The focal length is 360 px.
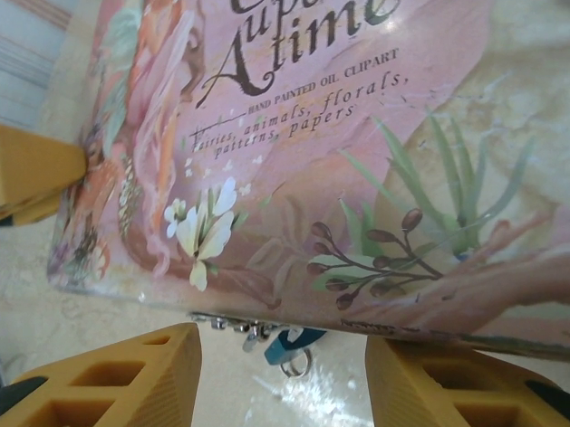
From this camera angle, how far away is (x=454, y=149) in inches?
2.52

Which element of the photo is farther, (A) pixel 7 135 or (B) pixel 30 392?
(A) pixel 7 135

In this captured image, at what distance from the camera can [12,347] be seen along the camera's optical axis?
0.421 metres

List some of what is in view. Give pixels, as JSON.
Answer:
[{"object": "padlock", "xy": [285, 343]}, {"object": "little metal ring", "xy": [296, 365]}]

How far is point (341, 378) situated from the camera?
0.158 meters

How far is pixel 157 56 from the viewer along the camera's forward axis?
15.1cm

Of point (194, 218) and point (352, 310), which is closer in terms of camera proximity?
point (352, 310)

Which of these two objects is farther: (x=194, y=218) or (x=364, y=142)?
(x=194, y=218)

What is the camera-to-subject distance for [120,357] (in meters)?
0.073

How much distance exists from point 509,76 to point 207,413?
215 millimetres

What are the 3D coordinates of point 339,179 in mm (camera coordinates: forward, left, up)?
(78, -12, 7)

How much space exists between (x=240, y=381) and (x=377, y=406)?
125 millimetres

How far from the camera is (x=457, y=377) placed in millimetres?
74

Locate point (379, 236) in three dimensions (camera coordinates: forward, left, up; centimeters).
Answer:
(7.0, -1.8, -0.5)

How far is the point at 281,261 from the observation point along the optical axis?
8.5 centimetres

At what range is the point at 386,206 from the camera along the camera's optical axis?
0.070m

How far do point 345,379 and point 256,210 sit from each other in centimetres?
10.4

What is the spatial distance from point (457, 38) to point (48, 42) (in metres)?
0.736
